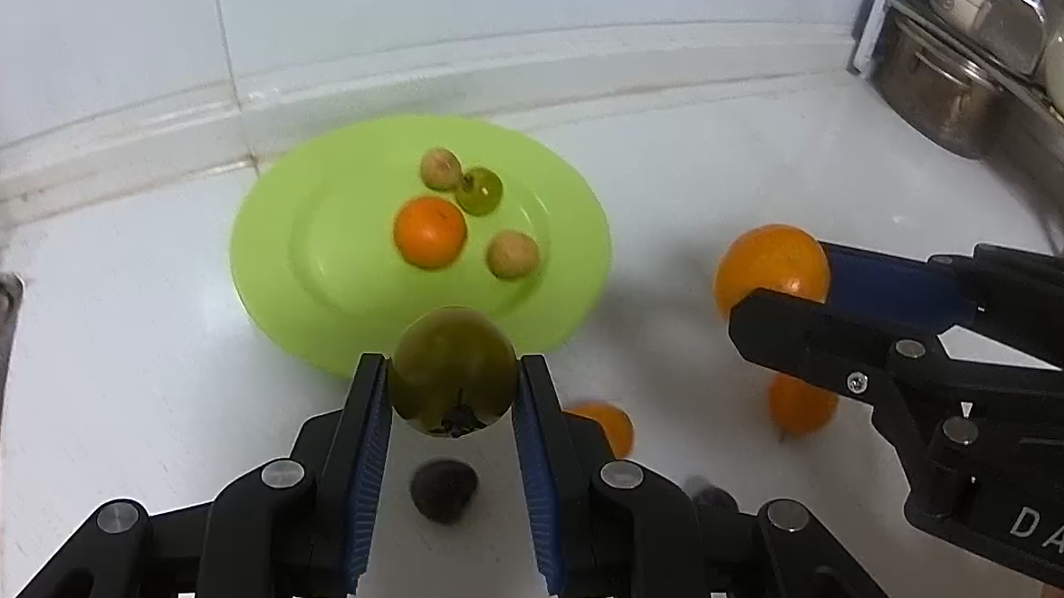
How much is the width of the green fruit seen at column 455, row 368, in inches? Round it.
1 inch
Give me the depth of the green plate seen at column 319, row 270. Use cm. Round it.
31 centimeters
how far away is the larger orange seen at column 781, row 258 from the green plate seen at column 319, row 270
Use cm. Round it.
25 centimeters
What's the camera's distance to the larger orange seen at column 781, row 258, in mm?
127 millimeters
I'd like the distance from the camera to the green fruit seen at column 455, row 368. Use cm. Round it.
11 centimeters
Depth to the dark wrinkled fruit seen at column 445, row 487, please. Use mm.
208 millimeters
